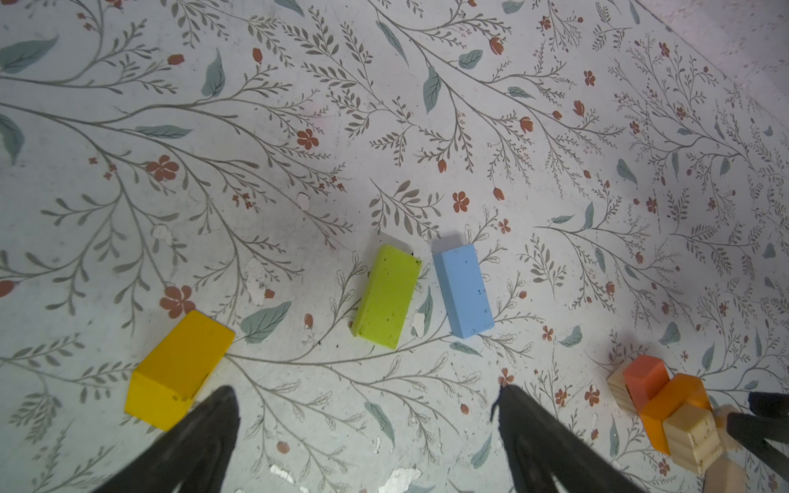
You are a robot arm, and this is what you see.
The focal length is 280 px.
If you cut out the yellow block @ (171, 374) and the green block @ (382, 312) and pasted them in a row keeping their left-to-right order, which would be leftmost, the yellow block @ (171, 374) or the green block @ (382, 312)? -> The yellow block.
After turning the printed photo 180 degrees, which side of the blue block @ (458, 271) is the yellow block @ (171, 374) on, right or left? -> Right.
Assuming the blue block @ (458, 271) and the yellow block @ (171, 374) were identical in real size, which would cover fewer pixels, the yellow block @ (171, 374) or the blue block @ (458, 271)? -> The blue block.
